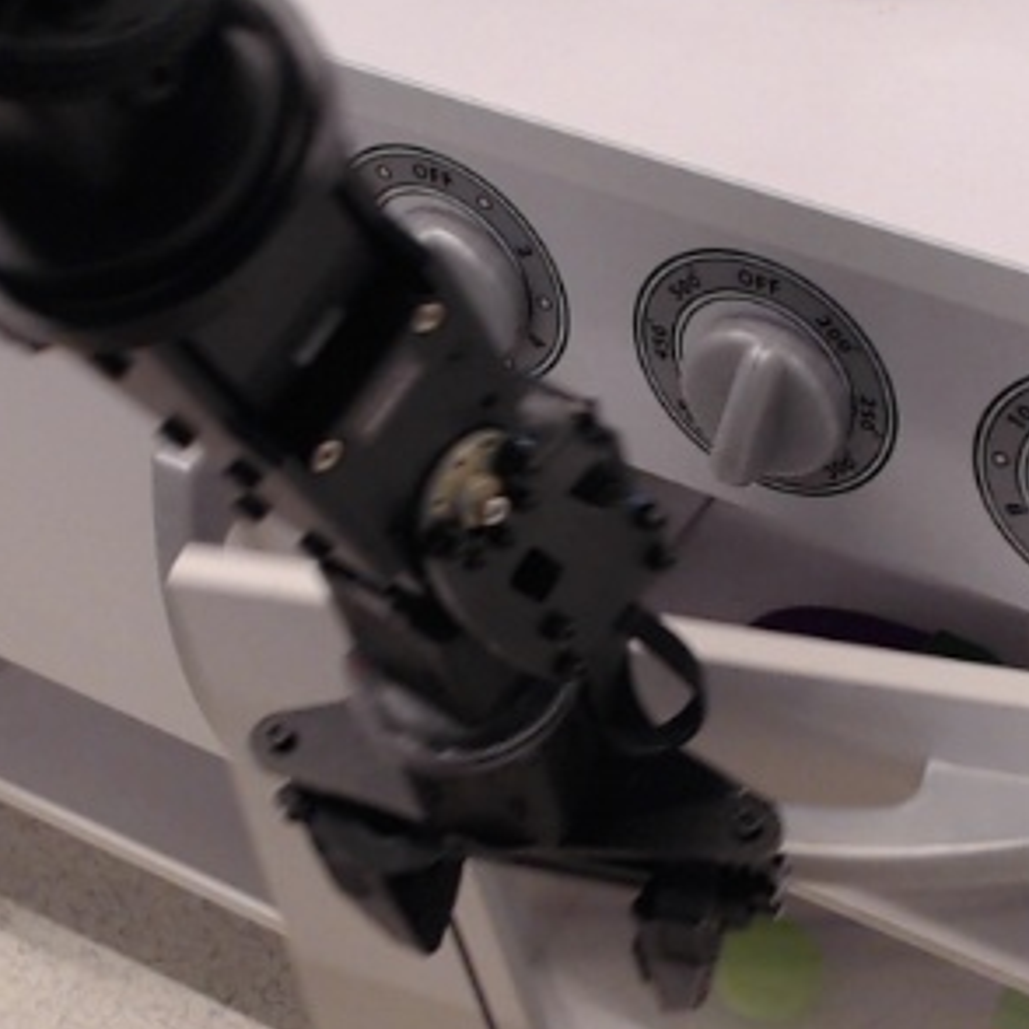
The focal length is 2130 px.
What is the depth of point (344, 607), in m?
0.340
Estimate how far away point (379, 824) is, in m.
0.415
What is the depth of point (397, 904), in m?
0.428
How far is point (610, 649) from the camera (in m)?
0.393
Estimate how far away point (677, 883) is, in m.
0.398
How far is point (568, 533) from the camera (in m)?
0.321
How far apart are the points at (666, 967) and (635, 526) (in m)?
0.111
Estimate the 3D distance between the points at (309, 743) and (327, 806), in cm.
1.5
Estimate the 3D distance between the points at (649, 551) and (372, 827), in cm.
10.2
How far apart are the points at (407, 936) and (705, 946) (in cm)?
7.7
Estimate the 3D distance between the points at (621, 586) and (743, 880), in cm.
7.7
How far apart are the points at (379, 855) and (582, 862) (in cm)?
4.0
